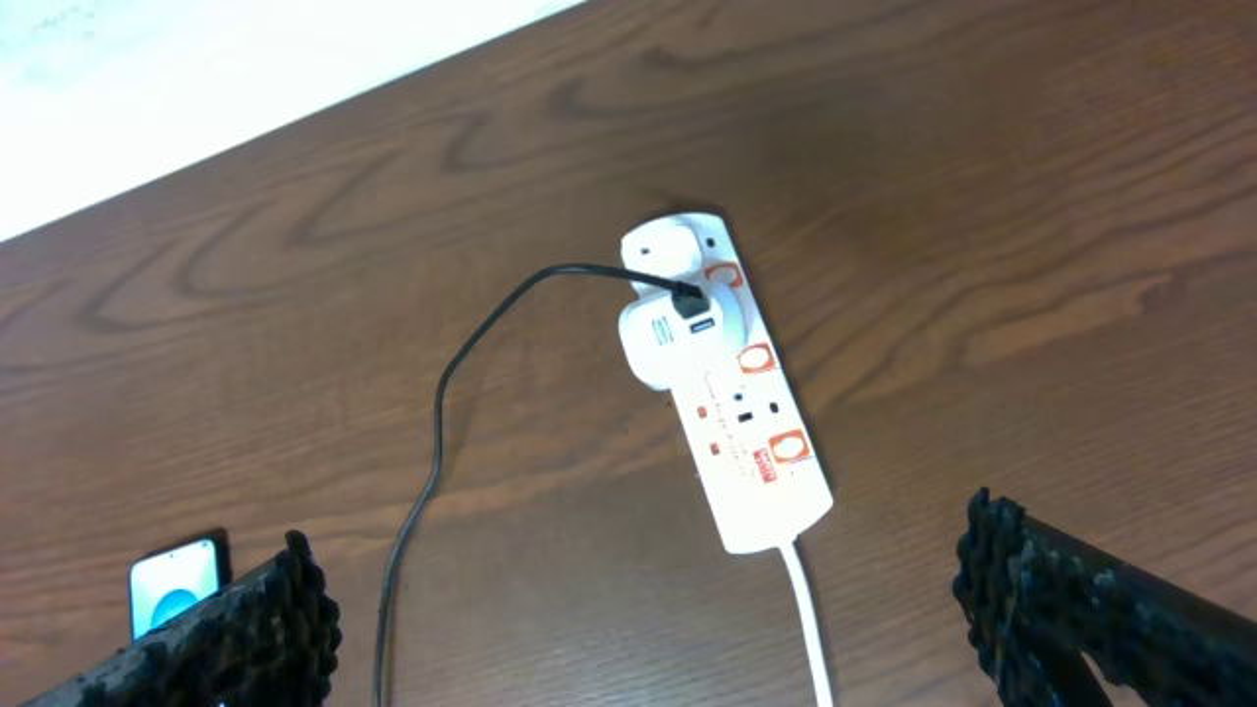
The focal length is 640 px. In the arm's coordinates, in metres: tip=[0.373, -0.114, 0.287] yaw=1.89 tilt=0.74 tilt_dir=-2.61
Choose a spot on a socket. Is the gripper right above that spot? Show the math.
Socket: at (731, 415)
Spot straight below the gripper: (720, 554)
Gap right in the picture ~ 0.010 m
Gap up in the picture ~ 0.077 m
Picture right, in the arm's axes = (cos(yaw), sin(yaw)) = (cos(1.89), sin(1.89)) = (-0.314, 0.949)
Picture up, in the arm's axes = (-sin(yaw), cos(yaw)) = (-0.949, -0.314)
Move = gap right * picture right + gap up * picture up = 0.010 * (-0.314, 0.949) + 0.077 * (-0.949, -0.314) = (-0.076, -0.015) m
New position = tip + move = (0.373, -0.114) + (-0.076, -0.015) = (0.297, -0.129) m
Distance to move = sqrt((-0.076)**2 + (-0.015)**2) = 0.077 m
Lined up (within 0.02 m)? 0.077 >= 0.02, so no
